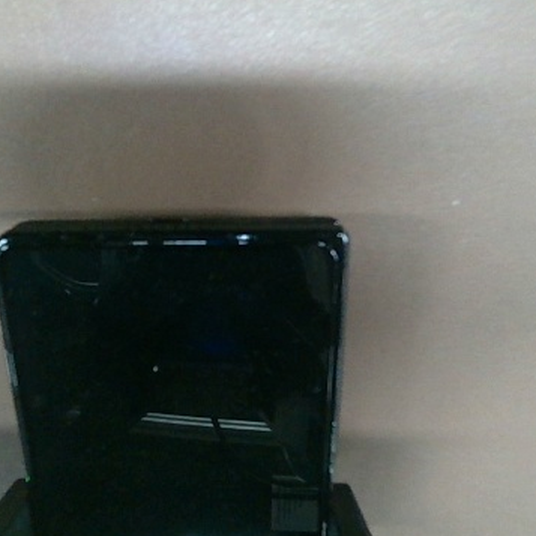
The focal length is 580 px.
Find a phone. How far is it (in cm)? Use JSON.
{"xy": [173, 343], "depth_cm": 11.6}
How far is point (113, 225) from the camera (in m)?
0.115
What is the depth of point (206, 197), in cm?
13.3
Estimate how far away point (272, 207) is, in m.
0.133
